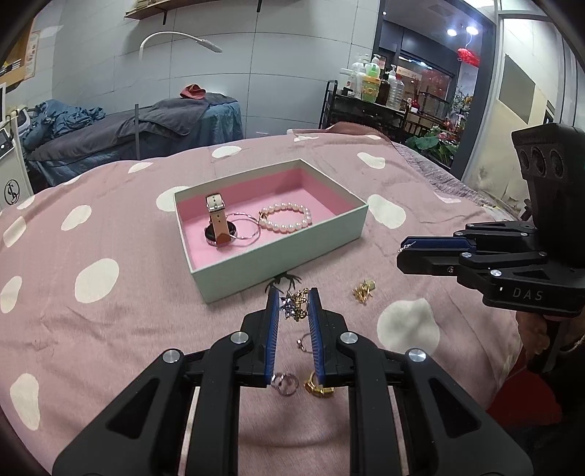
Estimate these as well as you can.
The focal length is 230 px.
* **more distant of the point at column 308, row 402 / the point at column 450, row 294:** the point at column 450, row 294
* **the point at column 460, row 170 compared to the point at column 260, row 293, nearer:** the point at column 260, row 293
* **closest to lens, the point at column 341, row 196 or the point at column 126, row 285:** the point at column 126, row 285
